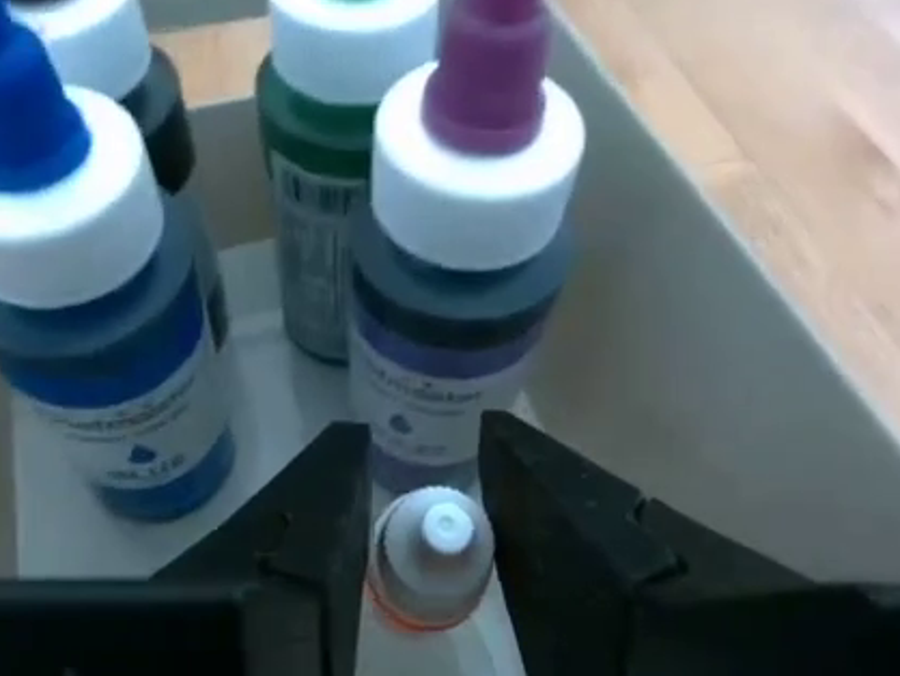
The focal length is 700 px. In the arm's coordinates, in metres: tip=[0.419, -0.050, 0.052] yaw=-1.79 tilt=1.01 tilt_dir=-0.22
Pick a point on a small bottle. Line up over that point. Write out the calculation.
Small bottle: at (425, 558)
Spot straight below the gripper: (405, 559)
Offset right in the picture ≈ -0.002 m
Offset up in the picture ≈ -0.023 m
Picture right, in the arm's axes = (cos(yaw), sin(yaw)) = (cos(-1.79), sin(-1.79)) = (-0.217, -0.976)
Picture up, in the arm's axes = (-sin(yaw), cos(yaw)) = (0.976, -0.217)
Move = offset right × picture right + offset up × picture up = -0.002 × (-0.217, -0.976) + (-0.023) × (0.976, -0.217) = (-0.022, 0.007) m
Goal = tip + move = (0.419, -0.050) + (-0.022, 0.007) = (0.397, -0.043) m
Length of the move = √((-0.022)² + 0.007²) = 0.023 m
Lined up before moving (within 0.02 m)? 0.023 ≥ 0.02, so no
